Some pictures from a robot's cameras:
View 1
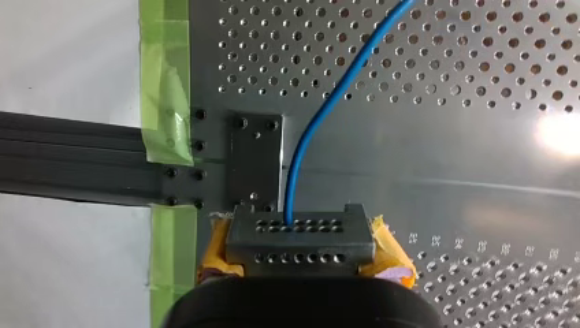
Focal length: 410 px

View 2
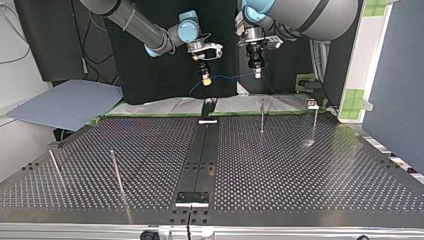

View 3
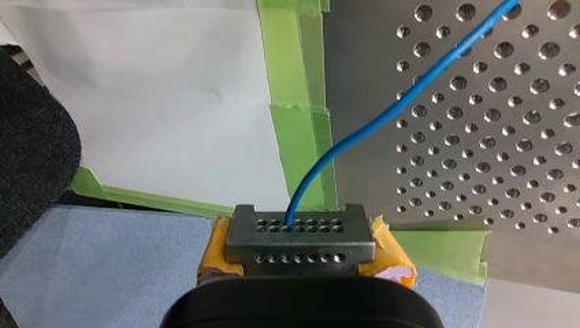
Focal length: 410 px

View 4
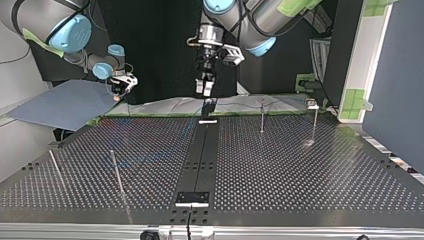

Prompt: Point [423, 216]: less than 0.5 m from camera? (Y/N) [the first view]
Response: Y

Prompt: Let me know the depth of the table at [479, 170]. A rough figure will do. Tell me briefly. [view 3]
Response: Looks like 0.27 m.

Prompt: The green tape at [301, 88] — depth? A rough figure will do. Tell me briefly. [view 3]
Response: Roughly 0.27 m.

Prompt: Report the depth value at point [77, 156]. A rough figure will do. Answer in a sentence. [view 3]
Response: The depth is 0.43 m.

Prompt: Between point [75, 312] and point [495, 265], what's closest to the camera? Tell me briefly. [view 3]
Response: point [495, 265]

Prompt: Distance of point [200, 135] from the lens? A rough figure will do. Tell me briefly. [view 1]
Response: Somewhere near 0.40 m.

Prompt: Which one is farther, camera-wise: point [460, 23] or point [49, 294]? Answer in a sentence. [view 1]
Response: It's point [49, 294].

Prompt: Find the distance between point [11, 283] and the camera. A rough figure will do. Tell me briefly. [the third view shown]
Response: Looks like 0.57 m.

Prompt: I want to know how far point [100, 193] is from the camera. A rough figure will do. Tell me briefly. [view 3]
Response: About 0.48 m.

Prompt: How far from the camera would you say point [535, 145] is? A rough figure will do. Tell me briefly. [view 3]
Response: About 0.24 m from the camera.

